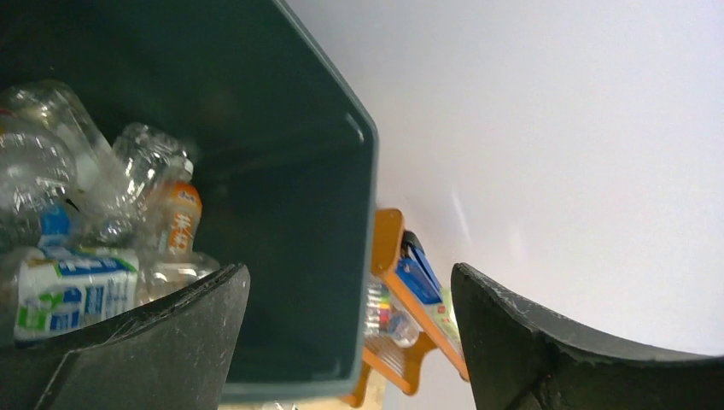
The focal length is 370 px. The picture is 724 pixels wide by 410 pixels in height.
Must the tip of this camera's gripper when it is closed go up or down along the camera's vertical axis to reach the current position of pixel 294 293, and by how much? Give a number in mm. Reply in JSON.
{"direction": "down", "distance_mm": 58}

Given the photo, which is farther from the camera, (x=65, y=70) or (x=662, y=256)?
(x=662, y=256)

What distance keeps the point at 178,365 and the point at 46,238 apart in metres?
0.331

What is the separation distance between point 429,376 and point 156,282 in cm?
90.4

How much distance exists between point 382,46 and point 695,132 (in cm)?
35.6

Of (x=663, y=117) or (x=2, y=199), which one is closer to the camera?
(x=2, y=199)

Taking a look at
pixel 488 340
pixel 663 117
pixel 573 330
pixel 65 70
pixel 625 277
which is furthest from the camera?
pixel 625 277

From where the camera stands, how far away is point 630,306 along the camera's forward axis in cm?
71.1

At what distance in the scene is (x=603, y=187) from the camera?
0.479 metres

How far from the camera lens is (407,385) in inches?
32.61

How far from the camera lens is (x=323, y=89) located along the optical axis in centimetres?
34.9

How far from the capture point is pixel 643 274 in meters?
0.617

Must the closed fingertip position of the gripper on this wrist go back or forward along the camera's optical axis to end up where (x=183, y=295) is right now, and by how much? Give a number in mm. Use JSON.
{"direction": "back", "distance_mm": 46}

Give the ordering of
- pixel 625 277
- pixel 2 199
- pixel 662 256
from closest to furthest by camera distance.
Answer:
1. pixel 2 199
2. pixel 662 256
3. pixel 625 277

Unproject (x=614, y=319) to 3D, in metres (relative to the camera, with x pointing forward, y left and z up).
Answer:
(0.772, -0.524, -0.233)

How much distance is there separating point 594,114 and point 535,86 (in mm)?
77

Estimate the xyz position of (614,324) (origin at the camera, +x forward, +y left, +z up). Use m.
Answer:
(0.794, -0.539, -0.251)

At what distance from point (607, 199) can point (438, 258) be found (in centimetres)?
28.8

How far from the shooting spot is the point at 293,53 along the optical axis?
12.38 inches

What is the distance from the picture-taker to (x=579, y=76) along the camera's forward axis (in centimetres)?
37.3

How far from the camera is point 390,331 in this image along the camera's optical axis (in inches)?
29.70

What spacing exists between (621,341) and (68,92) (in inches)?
18.05

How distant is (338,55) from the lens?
384 mm

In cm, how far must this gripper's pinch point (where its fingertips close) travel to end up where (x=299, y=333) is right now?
21.5

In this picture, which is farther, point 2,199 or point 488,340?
point 2,199

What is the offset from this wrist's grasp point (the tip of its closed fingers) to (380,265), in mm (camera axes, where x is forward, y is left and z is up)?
(341, -25, -51)

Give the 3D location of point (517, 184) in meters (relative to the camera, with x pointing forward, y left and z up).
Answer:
(0.499, -0.205, 0.033)
